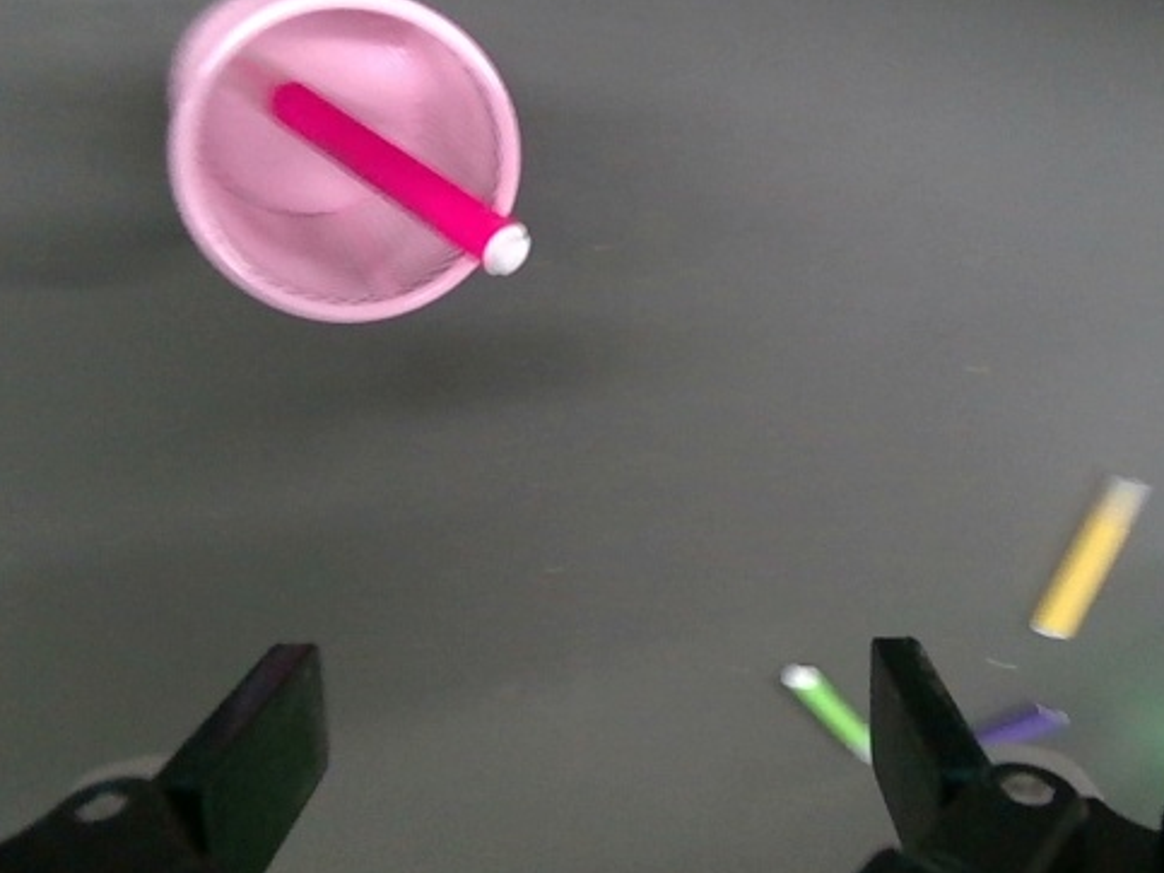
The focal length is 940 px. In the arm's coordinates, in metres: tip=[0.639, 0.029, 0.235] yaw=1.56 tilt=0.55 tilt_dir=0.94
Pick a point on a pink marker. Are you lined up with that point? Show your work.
Pink marker: at (495, 239)
Where the gripper would land: (353, 295)
Error right in the picture ≈ 0.020 m
Error up in the picture ≈ 0.052 m
Picture right, in the arm's axes = (cos(yaw), sin(yaw)) = (cos(1.56), sin(1.56)) = (0.011, 1.000)
Picture up, in the arm's axes = (-sin(yaw), cos(yaw)) = (-1.000, 0.011)
Move = error right × picture right + error up × picture up = 0.020 × (0.011, 1.000) + 0.052 × (-1.000, 0.011) = (-0.052, 0.021) m
New position = tip + move = (0.639, 0.029) + (-0.052, 0.021) = (0.587, 0.050) m
Length of the move = √((-0.052)² + 0.021²) = 0.056 m
Lined up (within 0.02 m)? 0.056 ≥ 0.02, so no
